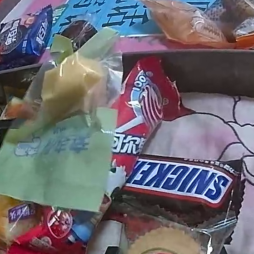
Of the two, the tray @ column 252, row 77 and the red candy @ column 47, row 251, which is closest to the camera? red candy
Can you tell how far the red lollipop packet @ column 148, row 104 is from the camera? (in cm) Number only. 13.6
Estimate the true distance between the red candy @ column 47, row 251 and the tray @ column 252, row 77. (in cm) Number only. 13.1
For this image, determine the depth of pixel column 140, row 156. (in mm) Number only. 130
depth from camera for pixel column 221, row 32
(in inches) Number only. 6.2
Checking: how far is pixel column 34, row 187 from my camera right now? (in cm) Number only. 11.1
